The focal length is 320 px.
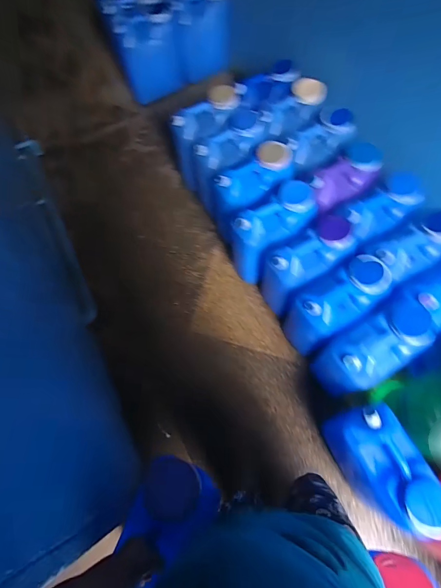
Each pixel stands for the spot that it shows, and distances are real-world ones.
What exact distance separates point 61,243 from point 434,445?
1712 millimetres

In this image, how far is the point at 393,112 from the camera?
1264mm

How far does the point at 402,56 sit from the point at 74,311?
1.645m

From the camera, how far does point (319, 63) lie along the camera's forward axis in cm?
141.1

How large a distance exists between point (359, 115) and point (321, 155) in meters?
0.243

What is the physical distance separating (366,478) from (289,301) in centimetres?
62.0

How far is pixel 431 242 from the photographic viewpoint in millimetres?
1120

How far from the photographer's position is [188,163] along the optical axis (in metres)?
1.560

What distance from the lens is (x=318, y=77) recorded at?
143.5 cm

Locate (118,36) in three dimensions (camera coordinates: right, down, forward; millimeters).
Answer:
(-544, -1375, 1712)

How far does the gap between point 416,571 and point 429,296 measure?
73.2cm

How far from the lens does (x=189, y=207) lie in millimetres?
1717

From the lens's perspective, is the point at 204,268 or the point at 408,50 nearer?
the point at 408,50

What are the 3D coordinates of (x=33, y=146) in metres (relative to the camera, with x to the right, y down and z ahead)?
(-1.128, -0.886, 1.914)

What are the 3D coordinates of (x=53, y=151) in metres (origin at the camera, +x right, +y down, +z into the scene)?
(-1.055, -0.897, 2.005)

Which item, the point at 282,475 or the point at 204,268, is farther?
the point at 204,268

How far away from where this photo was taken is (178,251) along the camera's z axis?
5.296ft

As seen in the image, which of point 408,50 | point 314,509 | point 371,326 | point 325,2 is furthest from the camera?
point 325,2

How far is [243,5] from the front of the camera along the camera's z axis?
180.1cm

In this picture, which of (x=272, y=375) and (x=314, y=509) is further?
(x=272, y=375)

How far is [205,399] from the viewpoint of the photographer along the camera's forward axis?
4.868 feet

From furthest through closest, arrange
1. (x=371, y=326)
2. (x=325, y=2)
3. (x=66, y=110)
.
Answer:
(x=66, y=110), (x=325, y=2), (x=371, y=326)

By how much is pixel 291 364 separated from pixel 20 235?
128.6 cm
